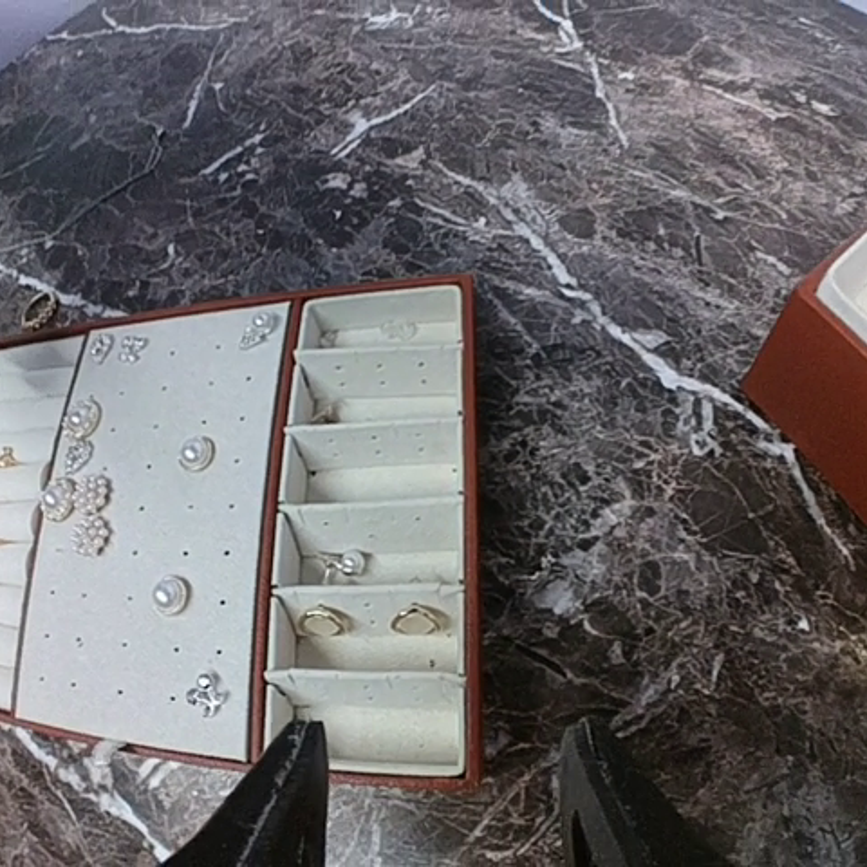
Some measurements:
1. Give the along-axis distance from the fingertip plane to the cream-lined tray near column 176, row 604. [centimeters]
6.3
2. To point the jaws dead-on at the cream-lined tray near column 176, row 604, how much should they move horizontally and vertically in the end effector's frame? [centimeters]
7.7 to the left; 2.7 down
